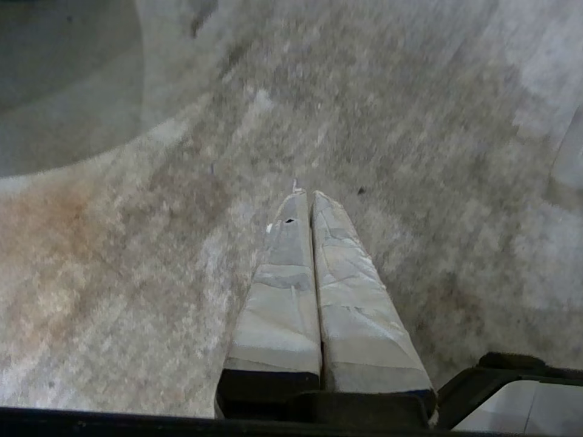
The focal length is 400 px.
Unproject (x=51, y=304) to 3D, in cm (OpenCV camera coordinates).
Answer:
(-37.5, 13.4, 58.8)

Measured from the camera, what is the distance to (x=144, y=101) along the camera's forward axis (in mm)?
665

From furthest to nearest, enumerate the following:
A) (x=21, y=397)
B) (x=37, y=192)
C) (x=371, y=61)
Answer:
1. (x=371, y=61)
2. (x=37, y=192)
3. (x=21, y=397)

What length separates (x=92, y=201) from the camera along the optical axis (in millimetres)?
625

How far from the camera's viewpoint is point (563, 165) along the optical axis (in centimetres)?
67.6

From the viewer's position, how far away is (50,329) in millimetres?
581

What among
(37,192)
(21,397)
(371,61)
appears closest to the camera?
(21,397)

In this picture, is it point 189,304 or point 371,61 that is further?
point 371,61

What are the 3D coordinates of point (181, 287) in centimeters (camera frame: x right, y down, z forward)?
(-17.4, 10.9, 60.6)

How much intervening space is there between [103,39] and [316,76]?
385mm

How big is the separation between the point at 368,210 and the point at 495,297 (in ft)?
0.789

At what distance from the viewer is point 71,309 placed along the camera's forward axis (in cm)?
58.9

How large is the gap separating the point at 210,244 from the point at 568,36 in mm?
743

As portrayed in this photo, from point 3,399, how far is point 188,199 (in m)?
0.403

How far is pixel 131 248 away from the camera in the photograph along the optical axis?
0.613m

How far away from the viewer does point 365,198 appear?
2.150 ft

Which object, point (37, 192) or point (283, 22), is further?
point (283, 22)

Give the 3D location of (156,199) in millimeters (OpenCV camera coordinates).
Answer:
(-223, -31, 632)

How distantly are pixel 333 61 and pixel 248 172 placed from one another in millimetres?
254

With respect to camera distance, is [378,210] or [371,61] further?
[371,61]

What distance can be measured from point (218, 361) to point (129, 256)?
21.6 cm

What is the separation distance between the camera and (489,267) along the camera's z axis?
64.4cm

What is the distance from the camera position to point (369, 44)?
71.4 centimetres
